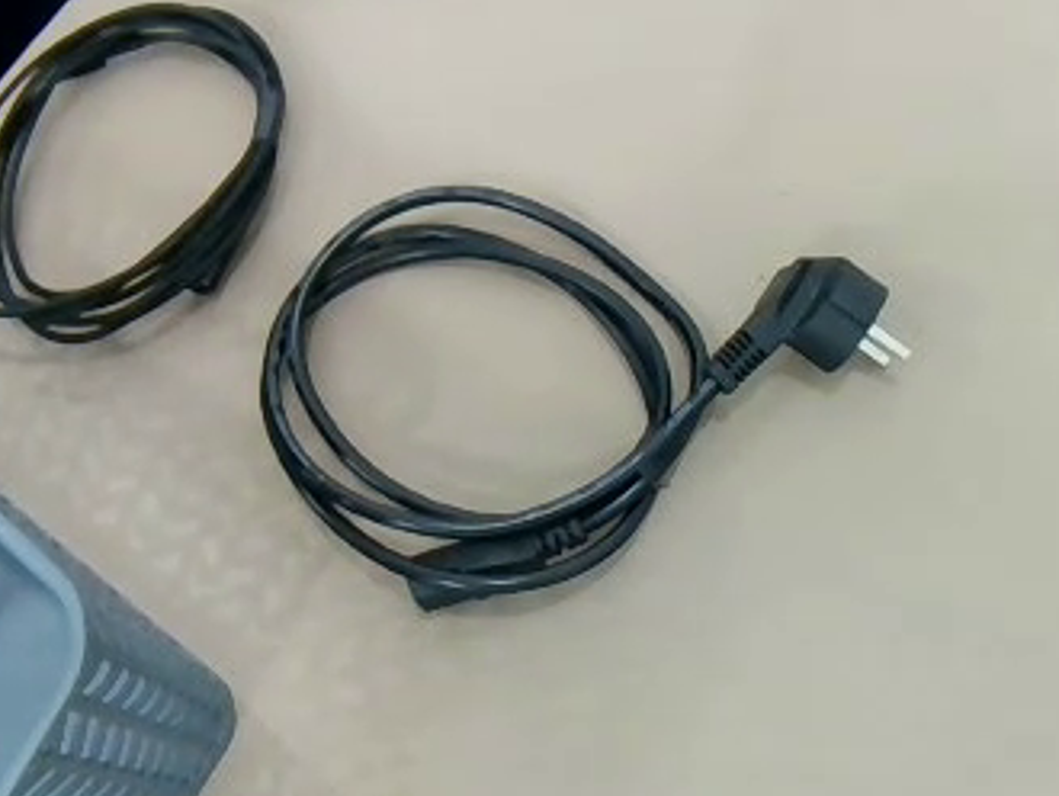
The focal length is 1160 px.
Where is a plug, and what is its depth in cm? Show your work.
Position in the image: (819, 306)
Edges: (795, 263), (810, 361)
Apparent size = √((810 − 795)² + (361 − 263)²) = 99 px
Physical size ≈ 3.5 cm
Depth = focal length × physical size ÷ apparent size = 1160 × 3.5 ÷ 99 = 41.0 cm
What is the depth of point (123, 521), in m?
0.406
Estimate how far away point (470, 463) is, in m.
0.408
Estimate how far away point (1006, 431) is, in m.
0.410
